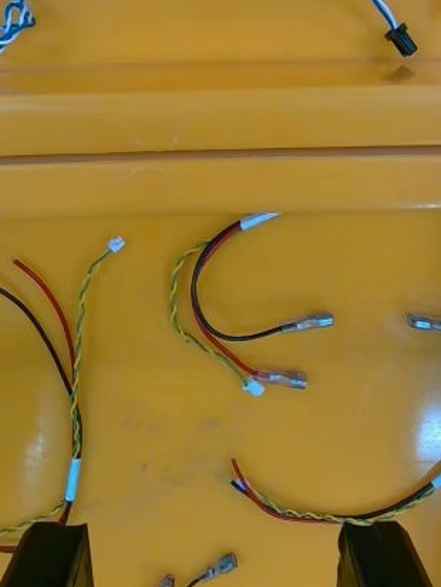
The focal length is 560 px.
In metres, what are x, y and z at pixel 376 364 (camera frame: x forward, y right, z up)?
(0.242, 0.066, -0.030)

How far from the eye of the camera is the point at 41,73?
0.633ft

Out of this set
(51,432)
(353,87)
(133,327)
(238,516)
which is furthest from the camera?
(238,516)

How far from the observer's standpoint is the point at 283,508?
0.896 feet

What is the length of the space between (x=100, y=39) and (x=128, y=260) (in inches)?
3.22

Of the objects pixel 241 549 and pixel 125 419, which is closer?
pixel 125 419

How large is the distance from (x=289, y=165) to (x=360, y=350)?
0.387 ft

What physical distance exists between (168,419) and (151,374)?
2.4cm

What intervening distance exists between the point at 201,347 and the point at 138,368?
0.094ft

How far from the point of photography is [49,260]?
22.1 cm

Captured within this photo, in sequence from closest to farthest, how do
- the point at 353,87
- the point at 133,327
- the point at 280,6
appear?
the point at 353,87 < the point at 280,6 < the point at 133,327

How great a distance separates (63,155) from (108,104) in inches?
0.71

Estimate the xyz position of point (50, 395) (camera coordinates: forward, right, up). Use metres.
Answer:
(0.246, -0.074, -0.044)

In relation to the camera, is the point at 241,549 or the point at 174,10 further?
the point at 241,549

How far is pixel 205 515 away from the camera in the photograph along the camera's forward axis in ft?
0.901

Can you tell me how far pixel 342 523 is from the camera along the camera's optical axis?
278mm

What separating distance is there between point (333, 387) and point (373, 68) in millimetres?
131

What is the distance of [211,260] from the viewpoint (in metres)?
0.222

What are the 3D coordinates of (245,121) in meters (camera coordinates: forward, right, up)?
(0.139, 0.006, 0.043)

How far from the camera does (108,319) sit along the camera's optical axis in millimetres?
231

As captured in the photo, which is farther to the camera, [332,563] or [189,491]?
[332,563]

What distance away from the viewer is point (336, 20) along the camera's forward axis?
187 mm

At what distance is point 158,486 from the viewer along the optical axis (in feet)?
0.876
